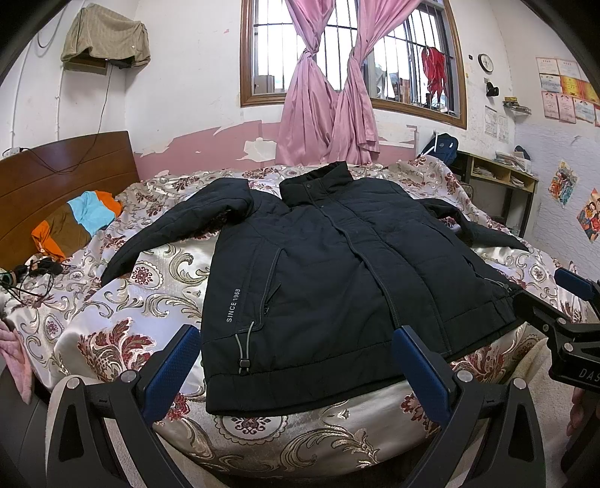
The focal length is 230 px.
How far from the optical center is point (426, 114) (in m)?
1.268

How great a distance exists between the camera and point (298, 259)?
0.352 meters

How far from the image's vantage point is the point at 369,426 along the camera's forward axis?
186mm

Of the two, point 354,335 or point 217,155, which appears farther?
point 217,155

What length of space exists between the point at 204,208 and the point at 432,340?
430 mm

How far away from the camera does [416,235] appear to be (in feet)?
1.218

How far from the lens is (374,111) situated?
1273mm

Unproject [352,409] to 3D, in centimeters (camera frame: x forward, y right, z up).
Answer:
(19.8, 5.8, -15.0)

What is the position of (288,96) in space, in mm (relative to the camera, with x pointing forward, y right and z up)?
(1205, -48, 1047)

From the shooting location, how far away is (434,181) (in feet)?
3.663

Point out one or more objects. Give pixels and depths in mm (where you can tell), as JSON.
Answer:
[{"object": "bed", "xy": [131, 300], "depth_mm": 285}, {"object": "wooden headboard", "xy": [57, 169]}, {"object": "black jacket", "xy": [336, 277], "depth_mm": 301}, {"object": "pink curtains", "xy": [326, 113], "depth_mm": 1241}]

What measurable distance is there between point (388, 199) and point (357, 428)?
52.9 cm

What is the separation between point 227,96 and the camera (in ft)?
3.908

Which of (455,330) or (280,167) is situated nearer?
(455,330)

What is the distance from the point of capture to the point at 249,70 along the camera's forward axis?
1.111m

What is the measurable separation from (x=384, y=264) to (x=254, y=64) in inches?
63.09

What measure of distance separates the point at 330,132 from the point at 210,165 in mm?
830

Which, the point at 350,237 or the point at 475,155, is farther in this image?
the point at 475,155
